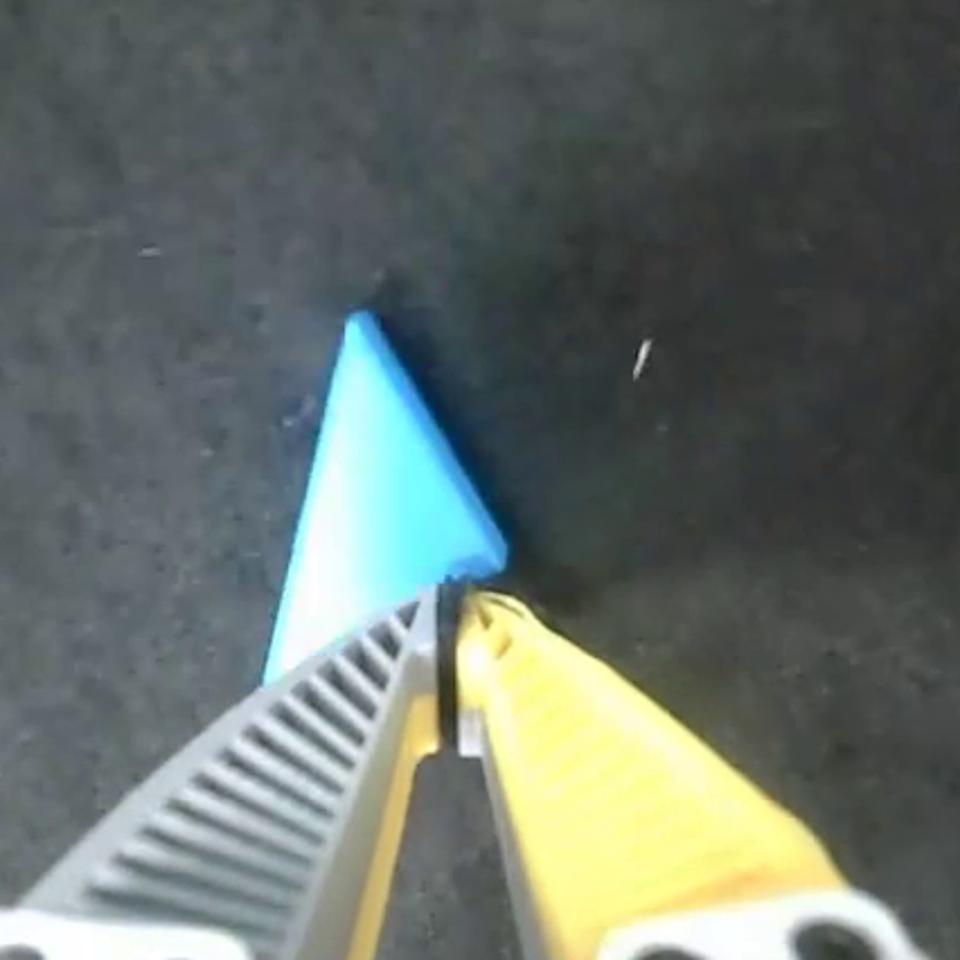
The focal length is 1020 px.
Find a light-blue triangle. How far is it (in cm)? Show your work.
Pixel: (379, 490)
Opposite edges: (305, 494), (503, 540)
Size in the image = sqrt((503 - 305)**2 + (540 - 494)**2) = 203 px
Physical size ~ 2.4 cm
Distance = focal length * physical size / size in the image = 1020 * 2.4 / 203 = 12.1 cm
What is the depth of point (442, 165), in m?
0.113
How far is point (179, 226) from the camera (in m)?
0.117
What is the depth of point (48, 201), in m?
0.117
